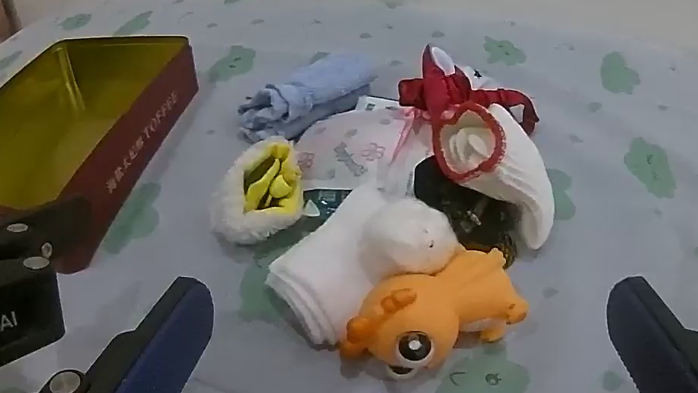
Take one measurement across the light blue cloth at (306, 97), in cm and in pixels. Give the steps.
Actual span ≈ 12.2 cm
Opposite edges: (240, 131), (376, 63)
Span in the image = √((376 − 240)² + (131 − 63)²) = 152 px
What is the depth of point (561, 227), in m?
0.29
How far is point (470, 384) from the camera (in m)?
0.20
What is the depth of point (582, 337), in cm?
23.0
